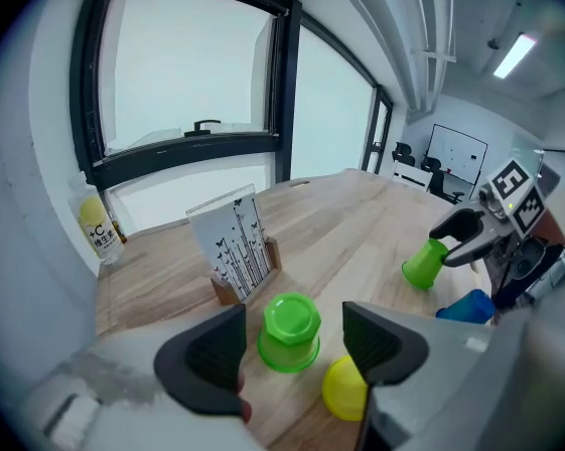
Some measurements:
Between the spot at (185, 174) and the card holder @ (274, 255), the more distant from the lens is the spot at (185, 174).
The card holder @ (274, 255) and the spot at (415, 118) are 4.091 m apart.
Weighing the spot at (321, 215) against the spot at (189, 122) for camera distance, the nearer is the spot at (321, 215).
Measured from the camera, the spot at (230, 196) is 0.164 m away.
